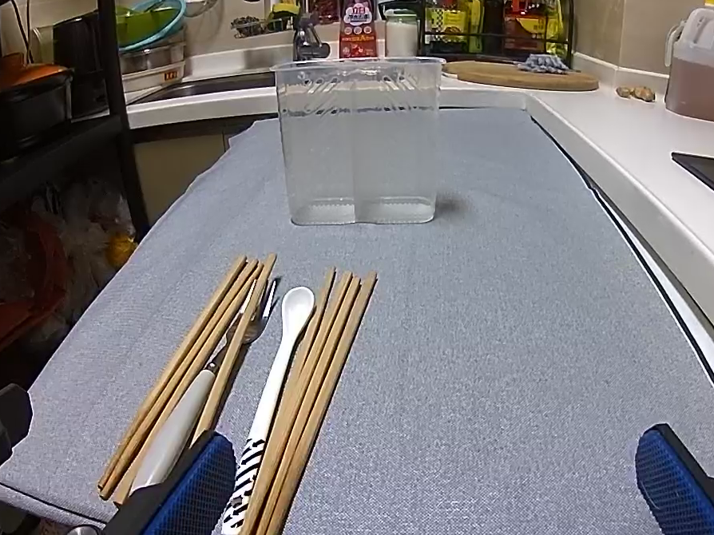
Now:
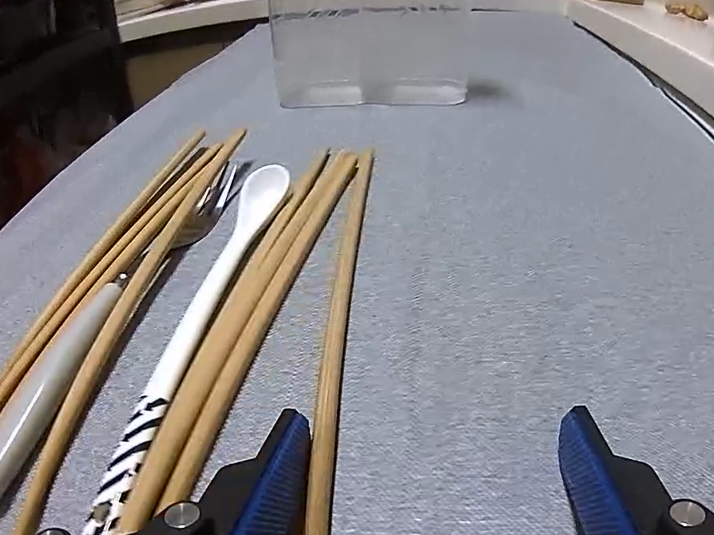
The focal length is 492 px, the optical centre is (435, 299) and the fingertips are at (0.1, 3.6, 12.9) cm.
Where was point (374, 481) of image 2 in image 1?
[382, 477]
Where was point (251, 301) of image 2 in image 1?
[304, 383]
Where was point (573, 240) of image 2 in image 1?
[501, 335]
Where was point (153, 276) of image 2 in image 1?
[234, 365]
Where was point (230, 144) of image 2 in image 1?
[267, 267]
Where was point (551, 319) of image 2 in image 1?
[482, 389]
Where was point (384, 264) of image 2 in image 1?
[380, 357]
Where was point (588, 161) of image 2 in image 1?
[520, 272]
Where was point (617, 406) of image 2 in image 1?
[517, 437]
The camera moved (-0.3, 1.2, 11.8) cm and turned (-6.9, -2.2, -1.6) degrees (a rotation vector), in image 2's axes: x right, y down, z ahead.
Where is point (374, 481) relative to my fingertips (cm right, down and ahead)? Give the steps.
Match in image 1: (382, 477)
Lens distortion: too large to triangulate
Estimated depth: about 11.7 cm
Right of the camera: about -1.5 cm
Down from the camera: about 4.6 cm
From the fingertips = (right, down, depth) - fingertips = (-1.5, 4.6, 11.7) - (0.1, 3.6, 12.9) = (-1.6, 1.0, -1.2) cm
Between the fingers? yes
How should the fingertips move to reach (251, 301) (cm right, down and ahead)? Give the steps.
Match in image 1: (304, 383)
Lens distortion: small
With the camera's turn undone = (304, 383) rotated by (6.9, 2.2, 1.6) degrees = (324, 319)
Shift in x = 324 - 251 = 73 px
Pixels from centre = 324 - 435 = -111 px
Depth = (focal length * move right - pixels from centre * move ahead) / shift = (492 * (-0.3) - (-111) * 11.8) / 73 = (-147.6 - (-1309.8)) / 73 = 1162.2 / 73 = 15.9 cm
Right of the camera: about -6.2 cm
Down from the camera: about 0.1 cm
From the fingertips = (right, down, depth) - fingertips = (-6.2, 0.1, 15.9) - (0.1, 3.6, 12.9) = (-6.3, -3.5, 3.0) cm
Between the fingers? no
